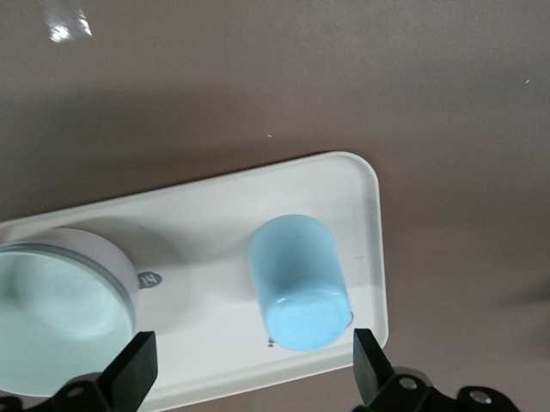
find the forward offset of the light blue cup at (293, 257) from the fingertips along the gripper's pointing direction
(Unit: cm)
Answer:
About 6.1 cm.
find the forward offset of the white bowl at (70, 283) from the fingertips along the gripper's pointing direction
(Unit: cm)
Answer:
About 8.8 cm.
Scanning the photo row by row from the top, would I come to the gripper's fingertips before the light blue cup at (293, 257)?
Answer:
No.
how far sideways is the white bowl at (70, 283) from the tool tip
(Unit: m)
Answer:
Left: 0.149 m.
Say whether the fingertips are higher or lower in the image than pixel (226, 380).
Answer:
Higher.
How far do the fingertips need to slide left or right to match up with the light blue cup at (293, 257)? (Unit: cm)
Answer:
Right: 2.1 cm.
